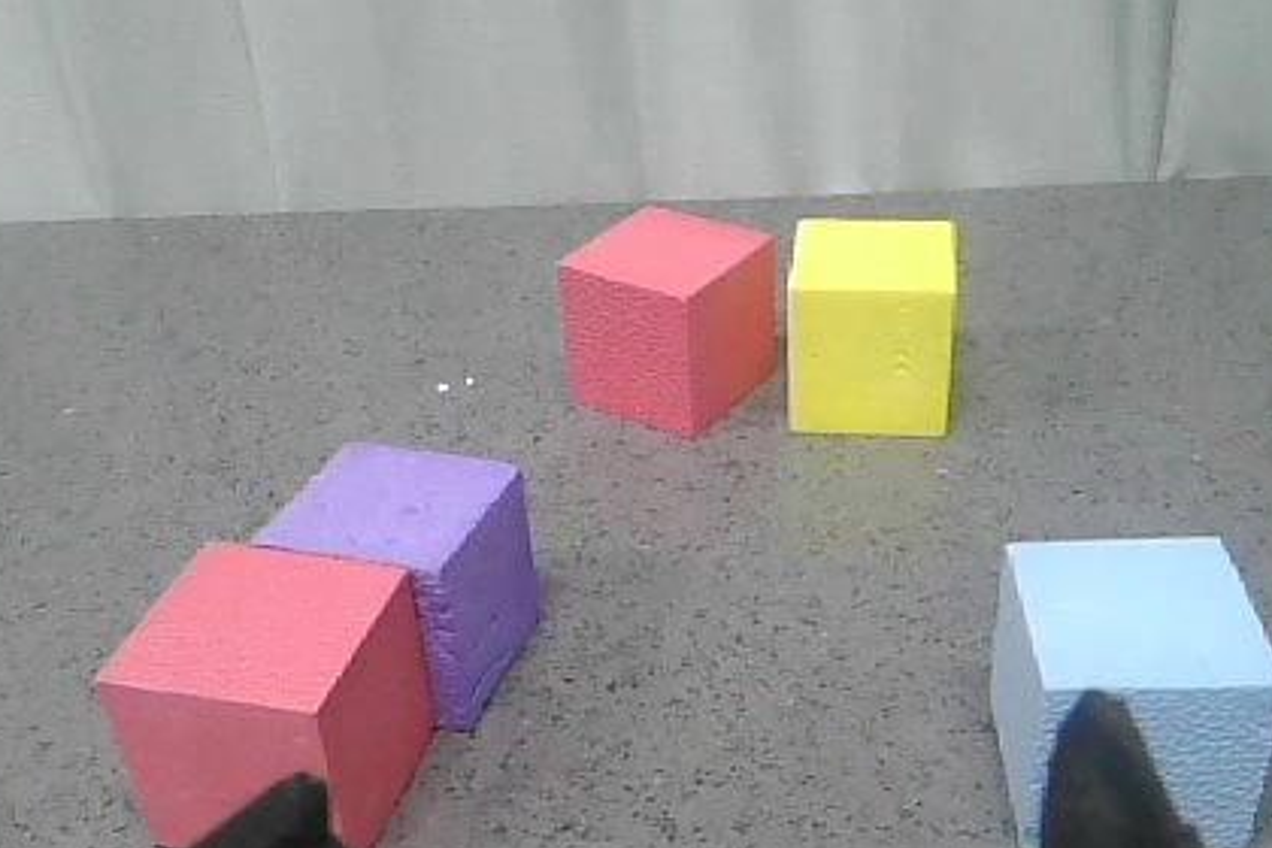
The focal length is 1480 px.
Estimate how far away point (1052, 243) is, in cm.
69.8
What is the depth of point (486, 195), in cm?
75.7
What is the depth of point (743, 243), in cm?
57.2
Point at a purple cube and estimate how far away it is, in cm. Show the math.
Position in the image: (443, 516)
Edges: (337, 456), (525, 641)
Size in pixels = √((525 − 337)² + (641 − 456)²) = 264 px
Real size ≈ 8.1 cm
Distance = focal length × real size / size in pixels = 1480 × 8.1 / 264 = 45.4 cm
